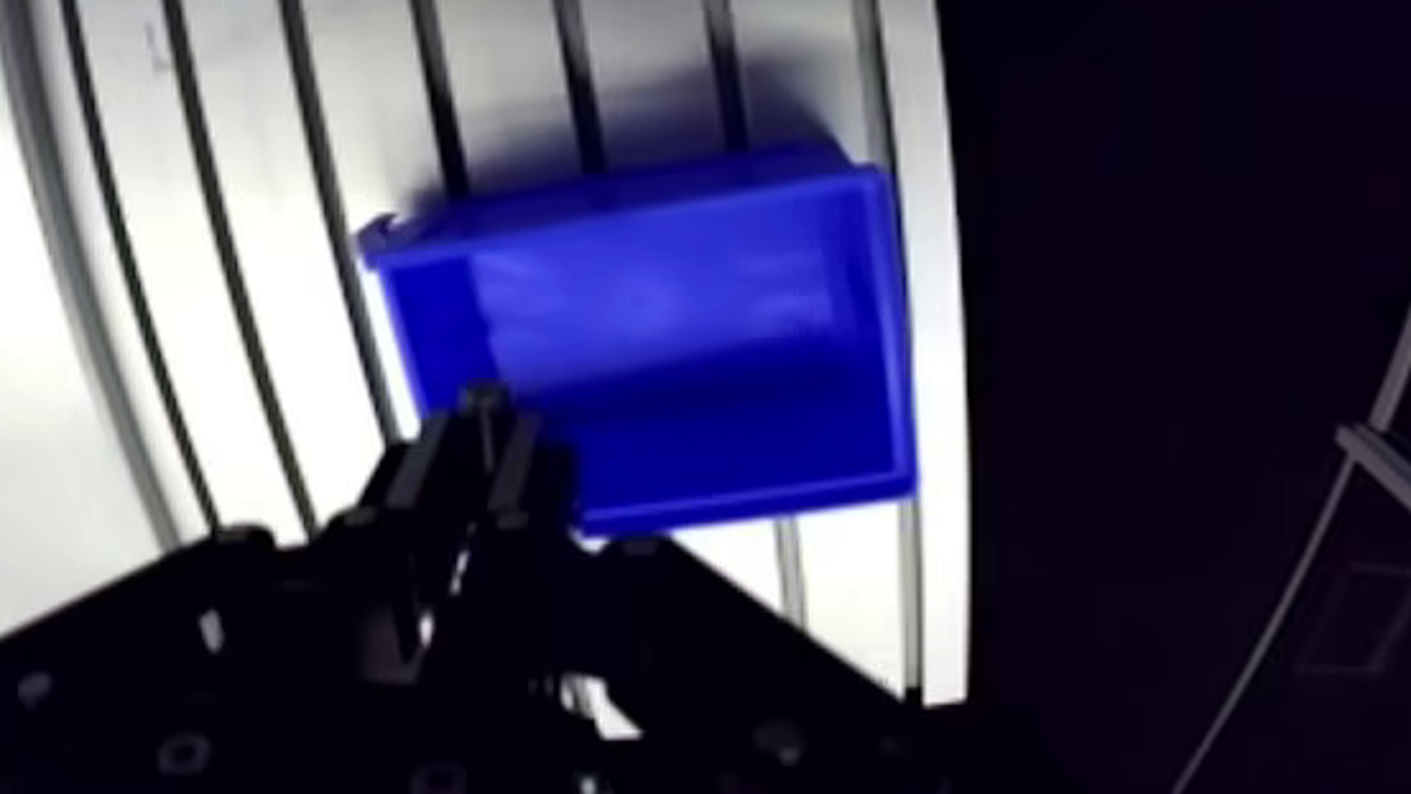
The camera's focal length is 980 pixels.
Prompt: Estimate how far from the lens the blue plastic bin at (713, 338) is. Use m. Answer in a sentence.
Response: It's 0.356 m away.

